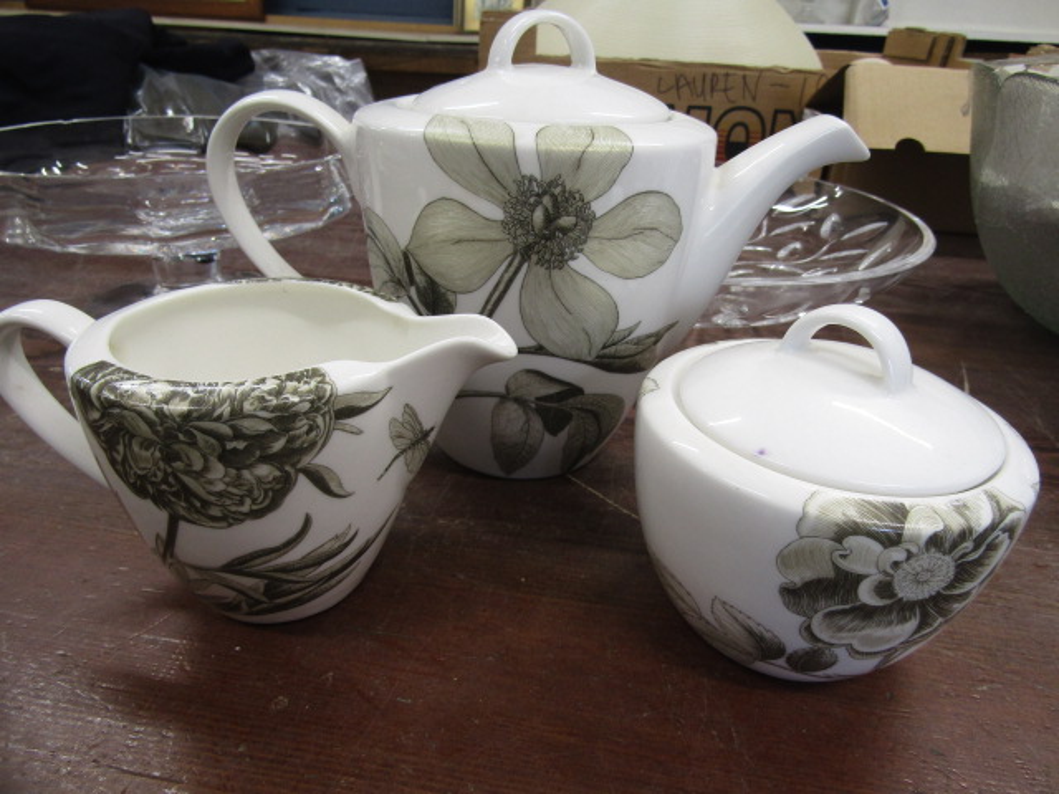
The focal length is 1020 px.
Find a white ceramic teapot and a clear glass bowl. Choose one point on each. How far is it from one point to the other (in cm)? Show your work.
White ceramic teapot: pixel (545, 230), depth: about 31.5 cm
Clear glass bowl: pixel (818, 255), depth: about 52.0 cm
Gap across the image: about 14.4 cm
Depth gap = 52.0 - 31.5 = 20.5 cm
Distance = sqrt(gap across the image^2 + depth gap^2) = sqrt(14.4^2 + 20.5^2) = 25.1 cm
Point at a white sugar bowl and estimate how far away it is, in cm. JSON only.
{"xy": [821, 495], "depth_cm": 25.8}
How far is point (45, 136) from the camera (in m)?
0.54
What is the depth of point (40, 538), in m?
0.33
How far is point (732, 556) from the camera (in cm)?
27.0
